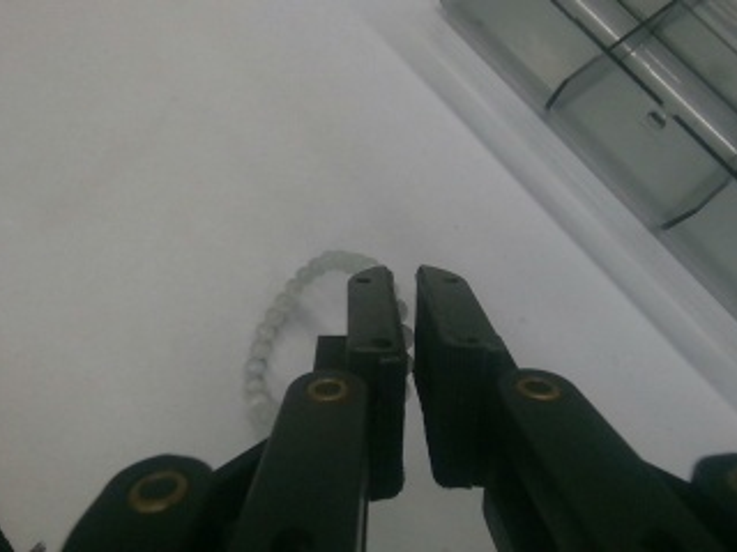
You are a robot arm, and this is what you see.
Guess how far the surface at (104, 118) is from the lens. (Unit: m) 0.171
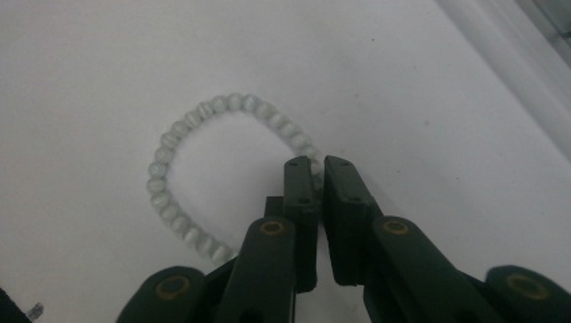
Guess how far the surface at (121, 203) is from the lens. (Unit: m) 0.107
